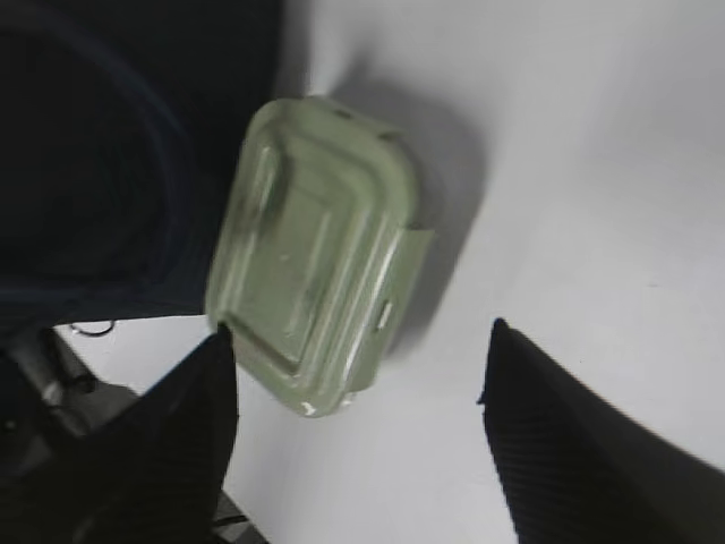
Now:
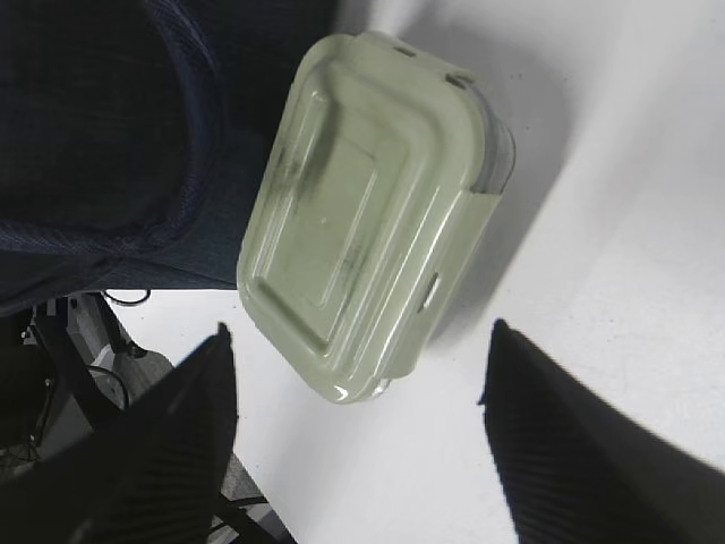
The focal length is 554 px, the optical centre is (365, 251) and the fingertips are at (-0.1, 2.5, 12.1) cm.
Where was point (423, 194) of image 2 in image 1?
[369, 233]
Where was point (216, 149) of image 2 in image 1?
[187, 202]
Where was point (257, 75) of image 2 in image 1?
[210, 131]
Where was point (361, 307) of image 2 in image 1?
[325, 332]
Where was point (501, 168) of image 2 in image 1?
[431, 206]
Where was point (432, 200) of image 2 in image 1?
[378, 238]
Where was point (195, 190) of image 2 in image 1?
[172, 239]
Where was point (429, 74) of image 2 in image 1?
[365, 133]
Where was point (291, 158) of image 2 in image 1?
[250, 204]
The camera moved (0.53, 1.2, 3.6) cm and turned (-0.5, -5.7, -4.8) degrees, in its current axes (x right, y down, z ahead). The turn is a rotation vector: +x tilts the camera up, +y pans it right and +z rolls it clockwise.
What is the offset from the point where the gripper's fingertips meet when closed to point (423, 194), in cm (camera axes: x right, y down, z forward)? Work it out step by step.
In image 1: (369, 233)
Lens distortion: small
With the camera's turn undone = (369, 233) rotated by (0.5, 5.7, 4.8) degrees = (426, 231)
Shift in y = 231 - 194 = 37 px
Pixels from centre = 231 - 251 = -20 px
Depth = (focal length * move down - pixels from centre * move ahead) / shift = (554 * 1.2 - (-20) * 3.6) / 37 = (664.8 - (-72)) / 37 = 736.8 / 37 = 19.9 cm
Right of the camera = (x - centre x) * depth / focal length = (423 - 365) * 19.9 / 554 = 2.1 cm
Down from the camera = (y - centre y) * depth / focal length = (194 - 251) * 19.9 / 554 = -2.0 cm
Offset = (right, down, depth) - fingertips = (2.1, -2.0, 19.9) - (-0.1, 2.5, 12.1) = (2.2, -4.5, 7.8) cm
Is that point where the fingertips would close? no
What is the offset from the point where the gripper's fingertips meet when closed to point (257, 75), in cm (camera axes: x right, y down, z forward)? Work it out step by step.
In image 1: (210, 131)
Lens distortion: small
With the camera's turn undone = (210, 131) rotated by (0.5, 5.7, 4.8) degrees = (278, 119)
Shift in y = 119 - 75 = 44 px
Pixels from centre = 119 - 251 = -132 px
Depth = (focal length * move down - pixels from centre * move ahead) / shift = (554 * 1.2 - (-132) * 3.6) / 44 = (664.8 - (-475.2)) / 44 = 1140 / 44 = 25.9 cm
Right of the camera = (x - centre x) * depth / focal length = (257 - 365) * 25.9 / 554 = -5.0 cm
Down from the camera = (y - centre y) * depth / focal length = (75 - 251) * 25.9 / 554 = -8.2 cm
Offset = (right, down, depth) - fingertips = (-5.0, -8.2, 25.9) - (-0.1, 2.5, 12.1) = (-4.9, -10.7, 13.8) cm
Is that point where the fingertips would close? no
